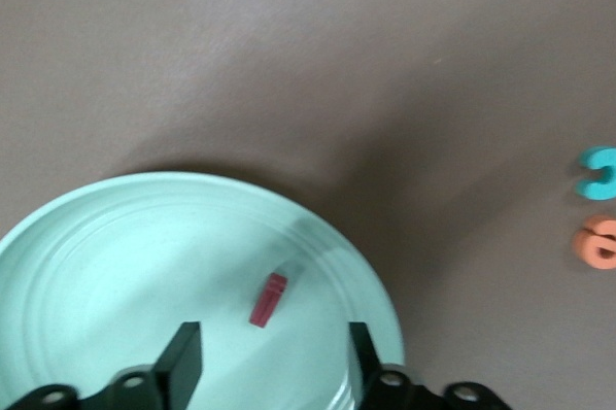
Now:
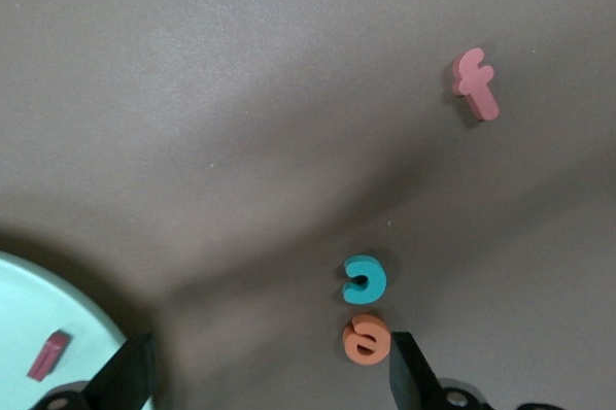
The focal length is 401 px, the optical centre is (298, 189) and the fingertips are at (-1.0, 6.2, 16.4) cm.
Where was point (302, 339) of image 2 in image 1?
[528, 251]
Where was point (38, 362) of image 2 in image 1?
[261, 307]
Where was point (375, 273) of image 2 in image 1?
out of view
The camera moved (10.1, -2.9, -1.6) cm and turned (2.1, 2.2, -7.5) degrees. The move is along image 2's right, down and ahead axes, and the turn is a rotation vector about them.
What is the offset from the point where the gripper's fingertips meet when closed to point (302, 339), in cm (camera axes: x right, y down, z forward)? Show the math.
In image 1: (528, 251)
Lens distortion: small
With the camera's turn undone = (528, 251) rotated by (-2.1, -2.2, 7.5) degrees = (499, 293)
Parallax in x = 499 - 302 = 197 px
Pixels from centre = 499 - 298 = 201 px
Depth = (focal length · move right - pixels from centre · move ahead) / parallax = (401 · 10.1 - 201 · (-1.6)) / 197 = (4050.1 - (-321.6)) / 197 = 4371.7 / 197 = 22.2 cm
Right of the camera = (x - centre x) · depth / focal length = (302 - 298) · 22.2 / 401 = 0.2 cm
Down from the camera = (y - centre y) · depth / focal length = (339 - 189) · 22.2 / 401 = 8.3 cm
From the fingertips = (right, down, depth) - fingertips = (0.2, 8.3, 22.2) - (-1.0, 6.2, 16.4) = (1.2, 2.1, 5.8) cm
Is that point where the fingertips would close? no
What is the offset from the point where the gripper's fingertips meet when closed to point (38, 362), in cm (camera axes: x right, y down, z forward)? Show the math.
In image 1: (261, 307)
Lens distortion: small
With the camera's turn undone = (261, 307) rotated by (-2.1, -2.2, 7.5) degrees = (229, 317)
Parallax in x = 229 - 38 = 191 px
Pixels from centre = 229 - 298 = -69 px
Depth = (focal length · move right - pixels from centre · move ahead) / parallax = (401 · 10.1 - (-69) · (-1.6)) / 191 = (4050.1 - 110.4) / 191 = 3939.7 / 191 = 20.6 cm
Right of the camera ≈ -13.6 cm
Down from the camera ≈ 9.0 cm
From the fingertips = (right, down, depth) - fingertips = (-13.6, 9.0, 20.6) - (-1.0, 6.2, 16.4) = (-12.6, 2.8, 4.2) cm
Is that point where the fingertips would close? no
